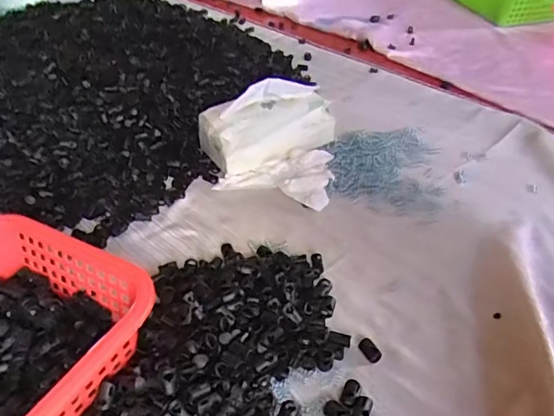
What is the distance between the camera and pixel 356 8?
1035 millimetres

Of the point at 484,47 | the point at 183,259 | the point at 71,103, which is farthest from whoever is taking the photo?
the point at 484,47

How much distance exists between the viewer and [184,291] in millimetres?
430

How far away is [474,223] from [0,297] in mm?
483

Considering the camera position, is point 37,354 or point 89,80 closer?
point 37,354

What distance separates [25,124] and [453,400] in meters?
0.557

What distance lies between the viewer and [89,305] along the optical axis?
40.7 cm

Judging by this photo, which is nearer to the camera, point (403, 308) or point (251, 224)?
point (403, 308)

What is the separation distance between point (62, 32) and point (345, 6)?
58.9 cm

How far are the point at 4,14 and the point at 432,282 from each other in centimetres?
113.4

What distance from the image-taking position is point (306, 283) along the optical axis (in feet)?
1.468

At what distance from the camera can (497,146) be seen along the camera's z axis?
0.649m

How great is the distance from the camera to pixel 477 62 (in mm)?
845

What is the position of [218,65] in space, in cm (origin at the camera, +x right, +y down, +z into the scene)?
(-8.7, -21.2, 71.1)

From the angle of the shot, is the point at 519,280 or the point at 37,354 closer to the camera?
the point at 37,354

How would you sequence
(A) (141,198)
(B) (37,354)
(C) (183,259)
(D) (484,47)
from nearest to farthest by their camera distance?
1. (B) (37,354)
2. (C) (183,259)
3. (A) (141,198)
4. (D) (484,47)

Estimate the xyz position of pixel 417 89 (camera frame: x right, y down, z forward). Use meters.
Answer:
(0.233, -0.197, 0.788)

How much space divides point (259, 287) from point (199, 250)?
97 millimetres

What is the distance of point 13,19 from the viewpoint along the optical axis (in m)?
1.056

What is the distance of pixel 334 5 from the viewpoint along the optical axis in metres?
1.055

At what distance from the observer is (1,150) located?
0.556 m

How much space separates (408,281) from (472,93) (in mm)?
428

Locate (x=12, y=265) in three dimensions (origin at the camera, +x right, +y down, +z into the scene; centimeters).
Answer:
(-25.3, 5.5, 45.4)
